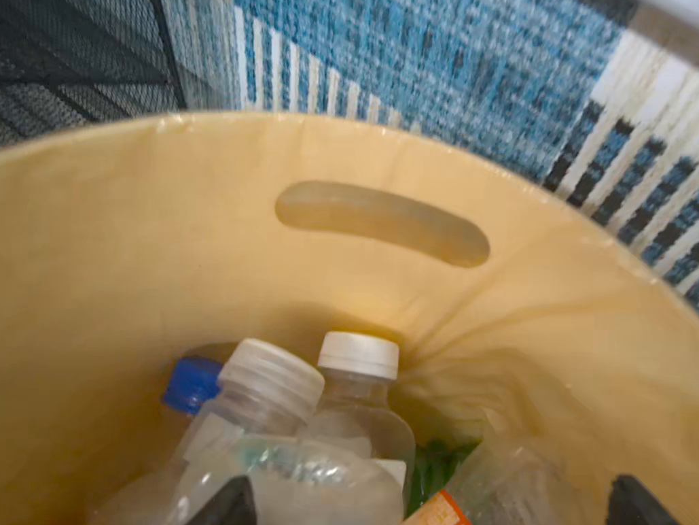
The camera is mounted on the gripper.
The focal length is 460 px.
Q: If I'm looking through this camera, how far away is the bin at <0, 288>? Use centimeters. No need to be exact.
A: 14 cm.
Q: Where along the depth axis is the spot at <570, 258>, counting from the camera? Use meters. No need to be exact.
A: 0.15 m.
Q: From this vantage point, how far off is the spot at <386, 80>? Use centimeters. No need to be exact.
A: 25 cm.
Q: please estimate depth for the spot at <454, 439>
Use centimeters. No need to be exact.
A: 25 cm.
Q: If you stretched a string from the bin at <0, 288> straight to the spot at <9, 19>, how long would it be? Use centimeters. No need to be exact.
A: 45 cm.
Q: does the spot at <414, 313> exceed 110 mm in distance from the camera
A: Yes.
